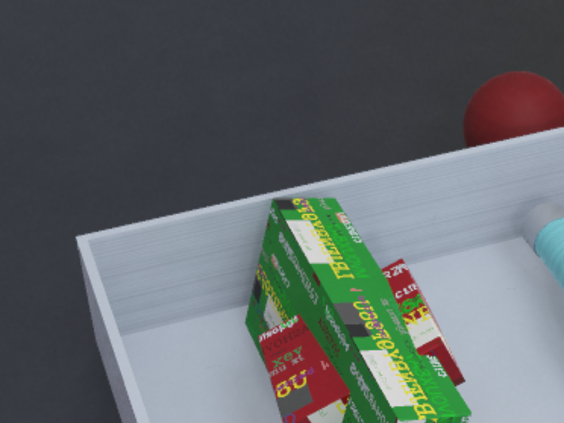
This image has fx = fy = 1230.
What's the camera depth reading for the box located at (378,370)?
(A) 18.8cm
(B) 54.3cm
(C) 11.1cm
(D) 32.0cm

(B) 54.3cm

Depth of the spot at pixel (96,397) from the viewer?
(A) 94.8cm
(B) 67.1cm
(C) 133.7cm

(B) 67.1cm

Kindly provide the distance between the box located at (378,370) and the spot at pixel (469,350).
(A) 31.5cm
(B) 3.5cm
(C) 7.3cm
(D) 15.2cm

(D) 15.2cm

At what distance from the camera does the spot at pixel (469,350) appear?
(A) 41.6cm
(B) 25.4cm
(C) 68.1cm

(C) 68.1cm

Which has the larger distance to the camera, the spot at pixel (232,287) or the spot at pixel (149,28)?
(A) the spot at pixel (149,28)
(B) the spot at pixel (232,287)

(A) the spot at pixel (149,28)

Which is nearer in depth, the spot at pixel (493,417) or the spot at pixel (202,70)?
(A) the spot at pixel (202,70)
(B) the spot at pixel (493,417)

(B) the spot at pixel (493,417)

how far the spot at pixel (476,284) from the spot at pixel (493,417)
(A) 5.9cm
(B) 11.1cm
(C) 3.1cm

(B) 11.1cm

